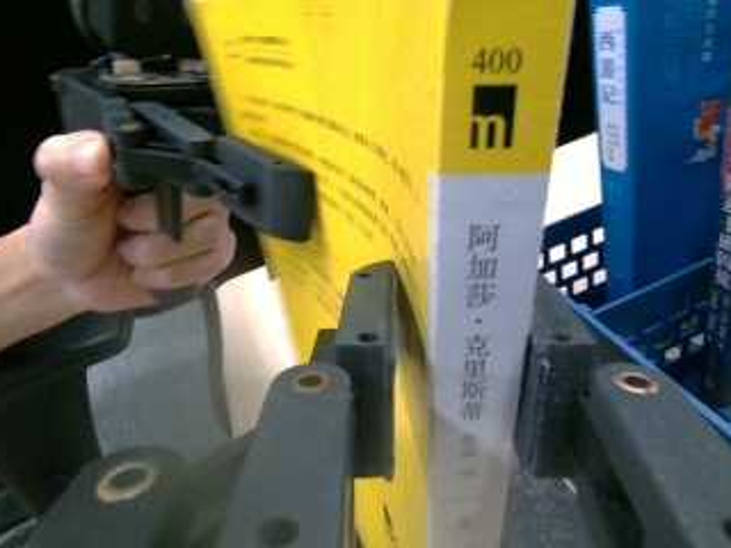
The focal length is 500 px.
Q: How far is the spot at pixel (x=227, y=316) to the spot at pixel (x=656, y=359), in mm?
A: roughly 369mm
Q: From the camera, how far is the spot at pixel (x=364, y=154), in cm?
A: The depth is 11.3cm.
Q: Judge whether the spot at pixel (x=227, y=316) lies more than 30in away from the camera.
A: No
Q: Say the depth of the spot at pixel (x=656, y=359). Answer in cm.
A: 27.0cm.
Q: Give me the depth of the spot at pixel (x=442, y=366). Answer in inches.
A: Roughly 3.1in from the viewpoint.
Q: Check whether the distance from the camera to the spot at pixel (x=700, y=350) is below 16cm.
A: No
